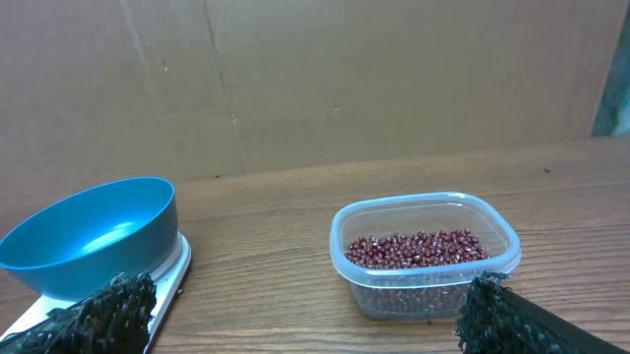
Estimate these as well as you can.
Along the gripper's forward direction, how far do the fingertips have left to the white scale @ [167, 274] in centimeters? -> 20.7cm
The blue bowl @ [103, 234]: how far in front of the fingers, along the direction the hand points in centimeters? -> 26.6cm
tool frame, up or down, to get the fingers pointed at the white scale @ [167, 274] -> Down
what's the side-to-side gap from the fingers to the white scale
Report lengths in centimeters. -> Left 16.5cm
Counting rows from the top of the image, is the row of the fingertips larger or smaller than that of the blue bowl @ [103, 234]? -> Larger
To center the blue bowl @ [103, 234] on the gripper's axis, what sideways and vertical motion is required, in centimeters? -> Left 27.0cm, then down 16.8cm
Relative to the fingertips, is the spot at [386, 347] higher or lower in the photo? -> Lower
